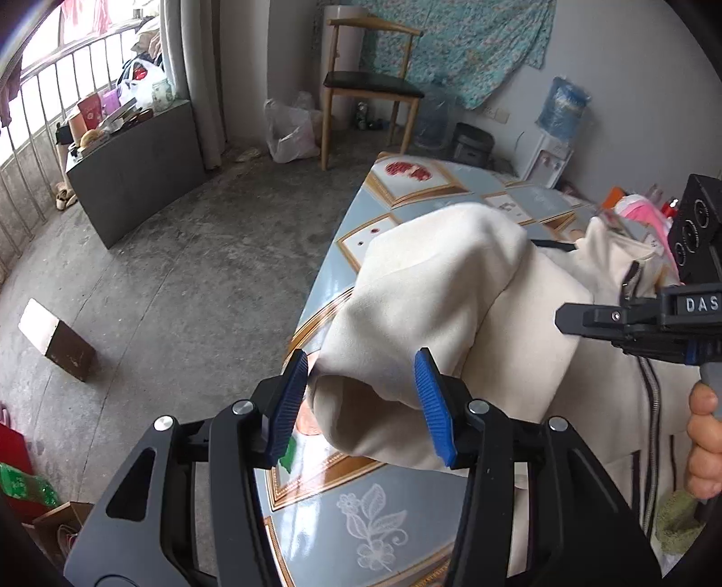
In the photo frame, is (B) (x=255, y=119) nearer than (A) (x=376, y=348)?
No

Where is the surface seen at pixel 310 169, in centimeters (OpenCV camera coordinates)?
(-23.5, -53.3, 115.4)

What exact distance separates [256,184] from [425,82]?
3.695 feet

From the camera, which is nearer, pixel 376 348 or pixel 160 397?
pixel 376 348

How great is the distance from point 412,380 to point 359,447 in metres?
0.044

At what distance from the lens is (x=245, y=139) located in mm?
1239

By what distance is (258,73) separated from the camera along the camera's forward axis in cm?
94.8

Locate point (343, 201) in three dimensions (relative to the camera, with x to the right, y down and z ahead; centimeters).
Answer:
(-7.6, -33.5, 103.7)

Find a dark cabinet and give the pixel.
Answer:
[136,172]

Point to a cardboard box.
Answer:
(59, 339)

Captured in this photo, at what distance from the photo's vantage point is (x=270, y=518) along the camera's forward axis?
125mm

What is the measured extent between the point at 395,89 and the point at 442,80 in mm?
675

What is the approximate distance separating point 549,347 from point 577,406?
0.100 meters

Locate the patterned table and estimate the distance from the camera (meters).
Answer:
(406, 194), 0.303 meters

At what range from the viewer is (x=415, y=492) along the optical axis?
12.9 centimetres

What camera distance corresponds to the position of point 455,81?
1246 millimetres

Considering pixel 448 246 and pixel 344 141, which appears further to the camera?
pixel 344 141

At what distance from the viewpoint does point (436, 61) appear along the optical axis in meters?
1.184

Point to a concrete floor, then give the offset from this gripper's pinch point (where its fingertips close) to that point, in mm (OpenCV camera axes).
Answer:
(181, 271), offset (-584, -86, 624)

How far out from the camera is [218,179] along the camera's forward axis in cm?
105.5

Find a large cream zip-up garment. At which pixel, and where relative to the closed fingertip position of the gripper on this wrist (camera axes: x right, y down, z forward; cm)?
(519, 325), offset (7.9, -1.6, -0.8)

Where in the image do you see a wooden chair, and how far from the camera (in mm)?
[366,86], 868 mm

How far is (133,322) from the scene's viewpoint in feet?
2.054
